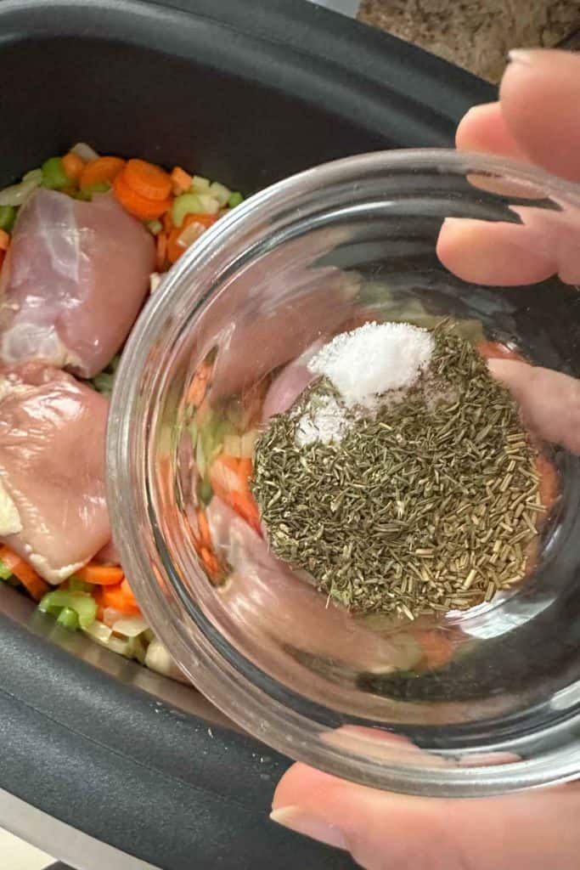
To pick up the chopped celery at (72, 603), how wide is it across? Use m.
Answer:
0.012 m
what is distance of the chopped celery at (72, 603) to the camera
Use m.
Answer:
0.518 m
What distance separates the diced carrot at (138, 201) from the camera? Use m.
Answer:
0.550 m
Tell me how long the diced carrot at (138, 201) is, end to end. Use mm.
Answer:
22 mm
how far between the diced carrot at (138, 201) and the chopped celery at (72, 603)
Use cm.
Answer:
15.8 cm
